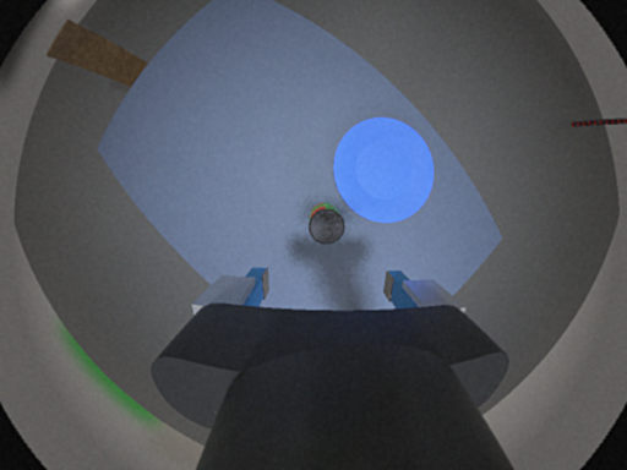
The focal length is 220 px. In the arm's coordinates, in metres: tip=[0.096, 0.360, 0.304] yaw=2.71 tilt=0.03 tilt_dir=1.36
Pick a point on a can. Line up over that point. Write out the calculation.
Can: at (326, 224)
Going straight down, the gripper lands at: (320, 222)
Error right in the picture ≈ 0.011 m
Error up in the picture ≈ -0.003 m
Picture right, in the arm's axes = (cos(yaw), sin(yaw)) = (cos(2.71), sin(2.71)) = (-0.908, 0.418)
Picture up, in the arm's axes = (-sin(yaw), cos(yaw)) = (-0.418, -0.908)
Move = error right · picture right + error up · picture up = 0.011 · (-0.908, 0.418) + (-0.003) · (-0.418, -0.908) = (-0.009, 0.007) m
New position = tip + move = (0.096, 0.360) + (-0.009, 0.007) = (0.087, 0.367) m
Distance to move = √((-0.009)² + 0.007²) = 0.011 m
Lined up already (within 0.02 m)? 0.011 < 0.02, so yes
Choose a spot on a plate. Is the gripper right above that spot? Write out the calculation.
Plate: at (383, 169)
Going straight down, the gripper lands at: (320, 222)
Error right in the picture ≈ 0.148 m
Error up in the picture ≈ 0.110 m
Picture right, in the arm's axes = (cos(yaw), sin(yaw)) = (cos(2.71), sin(2.71)) = (-0.908, 0.418)
Picture up, in the arm's axes = (-sin(yaw), cos(yaw)) = (-0.418, -0.908)
Move = error right · picture right + error up · picture up = 0.148 · (-0.908, 0.418) + 0.110 · (-0.418, -0.908) = (-0.180, -0.038) m
New position = tip + move = (0.096, 0.360) + (-0.180, -0.038) = (-0.084, 0.322) m
Distance to move = √((-0.180)² + (-0.038)²) = 0.184 m
Lined up (within 0.02 m)? 0.184 ≥ 0.02, so no
